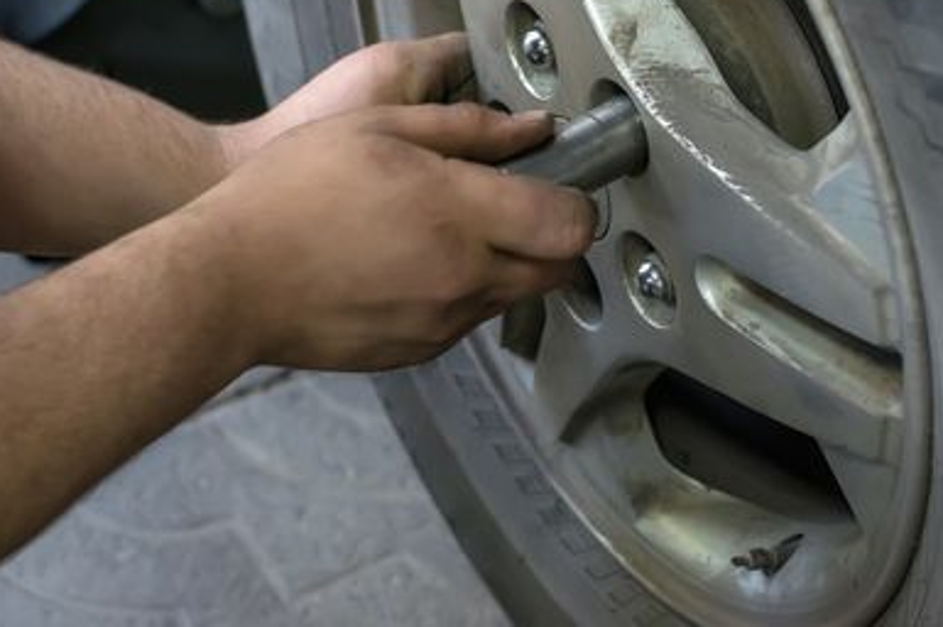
Could you estimate how far the wheel spoke at (762, 221) is from the camera? Answer in centimetres. Number only. -> 114.8
Find the depth of the metal tool shaft. Answer in centimetres. Number only. -> 120.2
Please report the distance between the lens and the spot at pixel (895, 326). Answer in centimetres. Number only. -> 110.0
